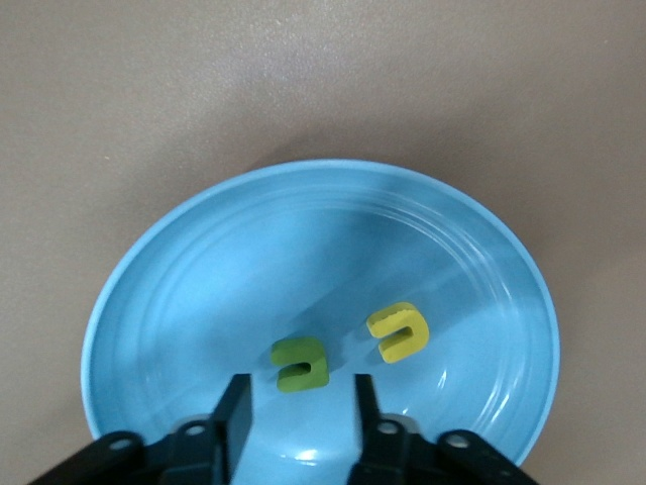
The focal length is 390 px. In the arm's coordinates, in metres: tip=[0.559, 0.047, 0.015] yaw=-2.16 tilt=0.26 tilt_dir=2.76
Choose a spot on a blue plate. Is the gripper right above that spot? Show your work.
Blue plate: pixel (290, 250)
Spot straight below the gripper: (301, 382)
Gap right in the picture: about -0.002 m
Gap up in the picture: about 0.057 m
Picture right, in the arm's axes = (cos(yaw), sin(yaw)) = (cos(-2.16), sin(-2.16)) = (-0.556, -0.831)
Picture up, in the arm's axes = (-sin(yaw), cos(yaw)) = (0.831, -0.556)
Move = gap right * picture right + gap up * picture up = -0.002 * (-0.556, -0.831) + 0.057 * (0.831, -0.556) = (0.048, -0.030) m
New position = tip + move = (0.559, 0.047) + (0.048, -0.030) = (0.607, 0.017) m
Length of the move = sqrt(0.048^2 + (-0.030)^2) = 0.057 m
Lined up (within 0.02 m)? 0.057 >= 0.02, so no
